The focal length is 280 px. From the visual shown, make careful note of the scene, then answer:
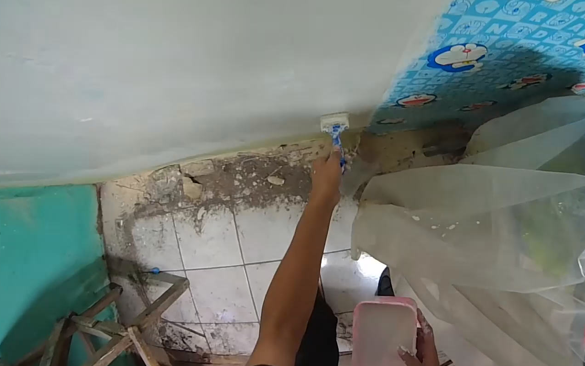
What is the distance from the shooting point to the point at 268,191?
1119mm

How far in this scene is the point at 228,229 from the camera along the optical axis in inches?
45.17

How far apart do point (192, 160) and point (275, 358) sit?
3.144 ft

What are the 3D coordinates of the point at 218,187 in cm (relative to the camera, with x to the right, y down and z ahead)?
(-31.1, 1.7, 114.8)

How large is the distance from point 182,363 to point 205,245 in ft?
2.345

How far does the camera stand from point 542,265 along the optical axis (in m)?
0.171

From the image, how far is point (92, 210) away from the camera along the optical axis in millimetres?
1201

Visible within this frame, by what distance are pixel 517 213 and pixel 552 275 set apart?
7.4 cm

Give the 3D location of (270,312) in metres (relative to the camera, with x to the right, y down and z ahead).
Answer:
(-0.041, 0.209, 0.426)

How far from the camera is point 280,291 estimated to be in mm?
439

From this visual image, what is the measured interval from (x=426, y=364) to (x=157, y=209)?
1.214 metres

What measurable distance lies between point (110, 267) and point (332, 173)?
1405 millimetres

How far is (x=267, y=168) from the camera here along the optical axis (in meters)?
1.118

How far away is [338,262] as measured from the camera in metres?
1.121

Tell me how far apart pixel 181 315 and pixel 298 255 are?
1070 mm

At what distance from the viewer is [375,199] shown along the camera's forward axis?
2.627ft

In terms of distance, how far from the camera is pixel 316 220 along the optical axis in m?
0.486

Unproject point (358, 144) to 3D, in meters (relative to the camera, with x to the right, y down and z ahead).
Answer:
(0.240, -0.143, 1.015)
